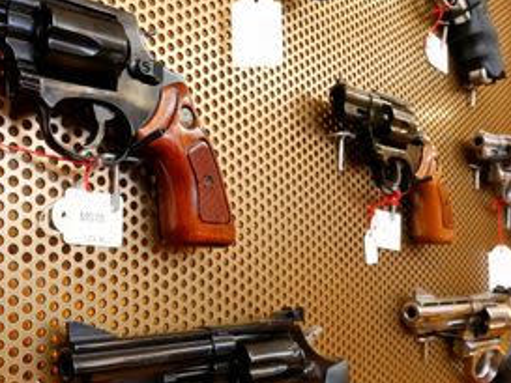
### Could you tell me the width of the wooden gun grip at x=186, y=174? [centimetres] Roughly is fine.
4

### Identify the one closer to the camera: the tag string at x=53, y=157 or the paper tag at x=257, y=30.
tag string

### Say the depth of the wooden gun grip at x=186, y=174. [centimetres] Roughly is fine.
45

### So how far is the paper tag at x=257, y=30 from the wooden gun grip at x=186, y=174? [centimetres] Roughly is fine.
16

